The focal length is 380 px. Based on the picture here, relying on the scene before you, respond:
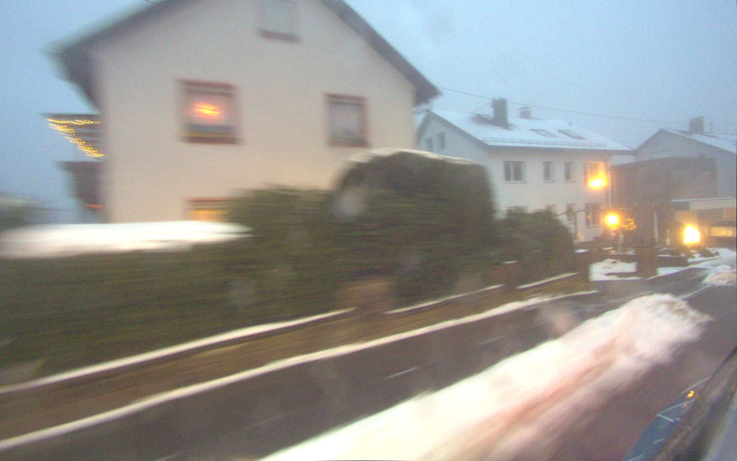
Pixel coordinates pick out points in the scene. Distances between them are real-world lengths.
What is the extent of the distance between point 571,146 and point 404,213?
24.8 meters

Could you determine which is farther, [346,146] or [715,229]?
[715,229]

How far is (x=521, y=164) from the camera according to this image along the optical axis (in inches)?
990

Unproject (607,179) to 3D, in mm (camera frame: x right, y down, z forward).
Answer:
(17722, -3292, 27717)

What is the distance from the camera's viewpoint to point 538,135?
86.9 feet

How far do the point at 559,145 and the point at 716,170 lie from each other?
1124 centimetres

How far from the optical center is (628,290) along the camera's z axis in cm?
885

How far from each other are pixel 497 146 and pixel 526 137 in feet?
12.6

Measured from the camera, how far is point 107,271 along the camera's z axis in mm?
3014

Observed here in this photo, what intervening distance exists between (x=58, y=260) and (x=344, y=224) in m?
2.65

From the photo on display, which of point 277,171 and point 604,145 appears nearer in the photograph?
point 277,171

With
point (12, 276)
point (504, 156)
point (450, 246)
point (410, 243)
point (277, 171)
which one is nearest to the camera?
point (12, 276)

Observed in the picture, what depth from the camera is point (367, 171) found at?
5.74 metres

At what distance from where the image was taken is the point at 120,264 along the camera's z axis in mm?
3083

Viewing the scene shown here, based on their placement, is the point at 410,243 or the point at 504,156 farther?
the point at 504,156

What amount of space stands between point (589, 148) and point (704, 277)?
16.9m

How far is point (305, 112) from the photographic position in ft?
5.47

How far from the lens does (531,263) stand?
7.32m

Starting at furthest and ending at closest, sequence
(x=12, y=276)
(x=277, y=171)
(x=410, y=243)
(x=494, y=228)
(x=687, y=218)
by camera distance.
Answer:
(x=687, y=218) → (x=277, y=171) → (x=494, y=228) → (x=410, y=243) → (x=12, y=276)

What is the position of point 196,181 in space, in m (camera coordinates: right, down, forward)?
(-3.94, -1.01, 9.01)

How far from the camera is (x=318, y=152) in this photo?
1023cm

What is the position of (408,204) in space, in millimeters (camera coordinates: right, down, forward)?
(626, -283, 5282)

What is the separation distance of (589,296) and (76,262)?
858 centimetres
